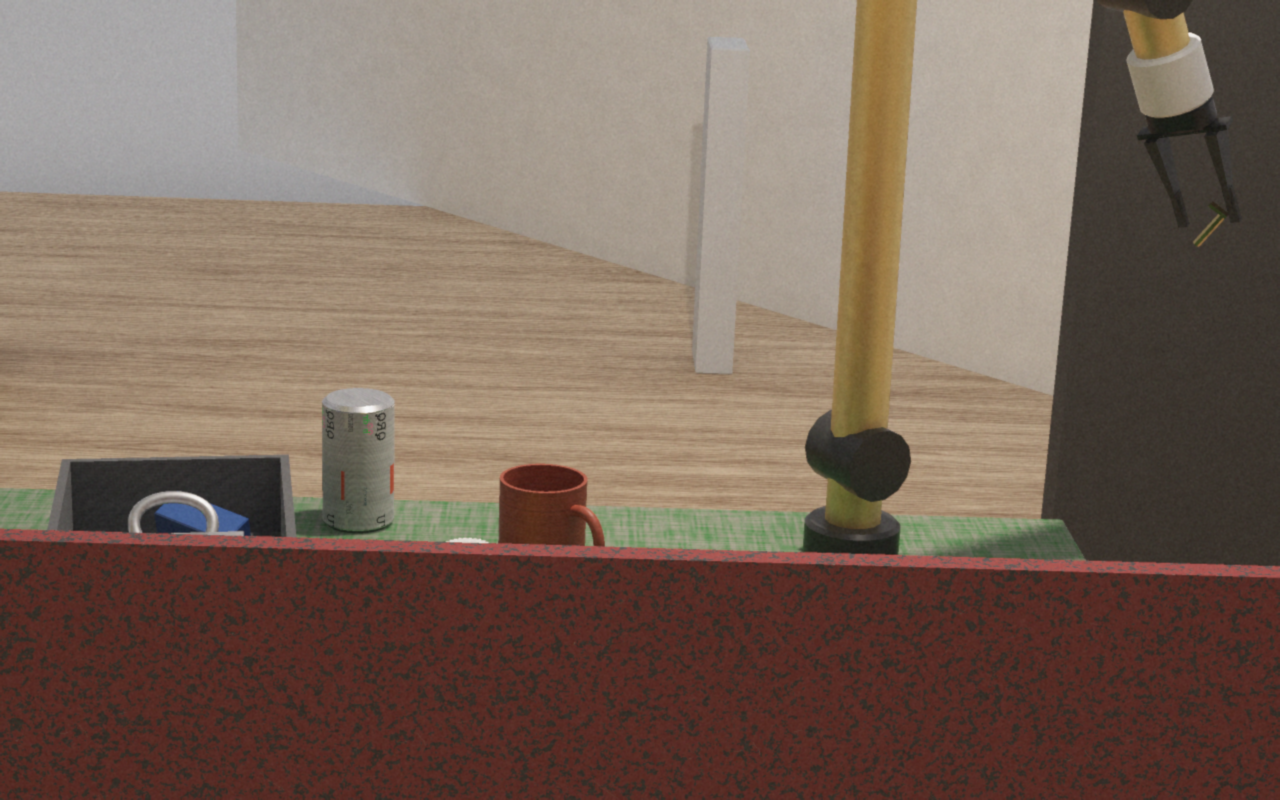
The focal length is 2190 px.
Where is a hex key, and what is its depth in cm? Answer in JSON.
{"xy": [1213, 224], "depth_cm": 210.7}
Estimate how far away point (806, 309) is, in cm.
536.9
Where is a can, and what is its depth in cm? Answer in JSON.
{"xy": [358, 460], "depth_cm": 198.7}
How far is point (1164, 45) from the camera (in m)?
2.008
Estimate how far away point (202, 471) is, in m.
1.969
